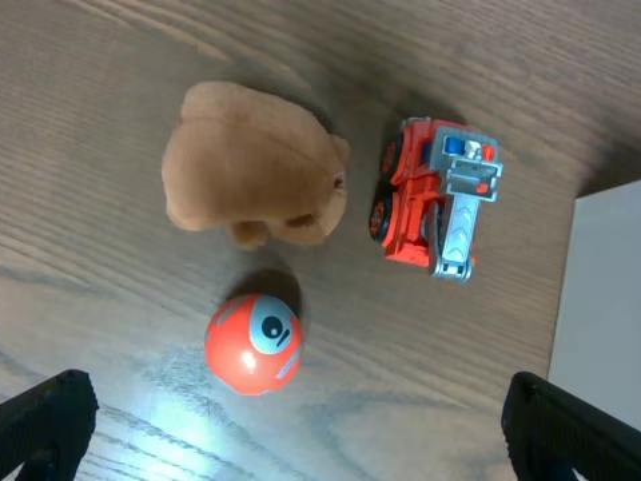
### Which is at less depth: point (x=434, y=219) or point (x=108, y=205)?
Looks like point (x=434, y=219).

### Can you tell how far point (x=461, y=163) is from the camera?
Close to 23.6 cm.

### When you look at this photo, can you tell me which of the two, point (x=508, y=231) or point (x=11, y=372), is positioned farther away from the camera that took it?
Point (x=508, y=231), I'd say.

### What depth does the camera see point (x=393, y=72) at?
Somewhere near 32.3 cm.

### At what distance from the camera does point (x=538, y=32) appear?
I'd say 34.4 cm.

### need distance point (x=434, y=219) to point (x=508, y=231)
Around 10.5 cm, point to point.

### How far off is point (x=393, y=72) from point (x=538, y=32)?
~12.2 cm

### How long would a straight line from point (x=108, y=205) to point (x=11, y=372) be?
About 12.4 cm, straight-line.

